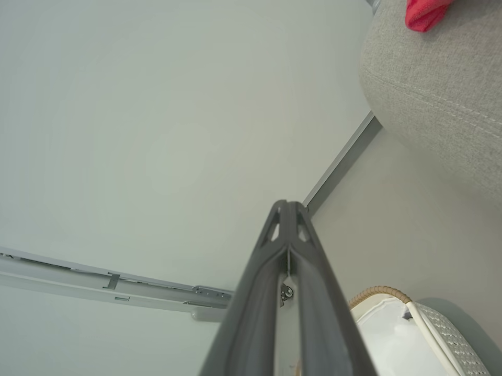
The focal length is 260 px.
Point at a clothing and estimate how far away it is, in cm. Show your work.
Position in the image: (423, 15)
Opposite edges: (405, 16), (443, 16)
Apparent size = 443 - 405 = 38 px
Real size: about 3.0 cm
Distance = focal length * real size / apparent size = 260 * 3.0 / 38 = 20.5 cm
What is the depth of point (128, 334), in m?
0.63
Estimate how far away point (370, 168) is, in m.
0.70
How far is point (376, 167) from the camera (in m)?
0.68
